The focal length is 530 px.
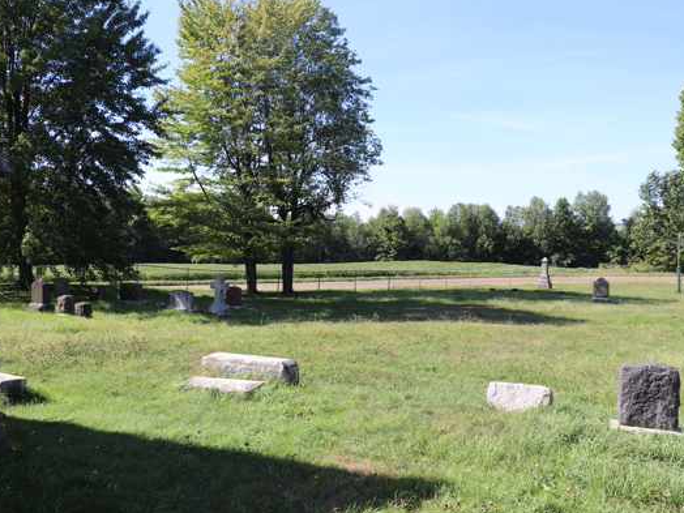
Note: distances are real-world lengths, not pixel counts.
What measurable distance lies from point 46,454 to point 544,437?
4.69m

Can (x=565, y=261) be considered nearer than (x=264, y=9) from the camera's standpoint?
No

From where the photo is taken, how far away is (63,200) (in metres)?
18.6

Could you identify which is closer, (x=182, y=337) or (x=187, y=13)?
(x=182, y=337)

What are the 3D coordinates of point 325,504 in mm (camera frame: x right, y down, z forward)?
(-127, 1909, 4047)

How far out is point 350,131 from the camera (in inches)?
953

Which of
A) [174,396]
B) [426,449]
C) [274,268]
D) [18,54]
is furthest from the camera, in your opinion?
[274,268]

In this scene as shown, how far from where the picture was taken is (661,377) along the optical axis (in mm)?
5852

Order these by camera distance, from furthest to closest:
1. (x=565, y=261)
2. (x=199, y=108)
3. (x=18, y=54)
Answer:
(x=565, y=261) > (x=199, y=108) > (x=18, y=54)

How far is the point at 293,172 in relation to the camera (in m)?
23.5

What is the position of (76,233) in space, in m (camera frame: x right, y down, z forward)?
(-9.47, -0.84, 18.54)

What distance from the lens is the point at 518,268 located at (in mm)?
57981

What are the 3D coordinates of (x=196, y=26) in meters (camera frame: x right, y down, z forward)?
(-6.57, -10.36, 23.60)

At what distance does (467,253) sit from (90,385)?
249 feet

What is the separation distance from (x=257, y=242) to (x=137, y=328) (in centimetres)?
902

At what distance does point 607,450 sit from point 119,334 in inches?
407

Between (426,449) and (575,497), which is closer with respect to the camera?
(575,497)

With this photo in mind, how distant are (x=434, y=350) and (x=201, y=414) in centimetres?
651

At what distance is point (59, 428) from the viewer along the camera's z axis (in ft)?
17.6

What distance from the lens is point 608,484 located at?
172 inches

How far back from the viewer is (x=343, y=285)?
34947 millimetres

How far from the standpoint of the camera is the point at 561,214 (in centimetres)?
7643

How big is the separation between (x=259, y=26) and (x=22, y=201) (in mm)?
11996
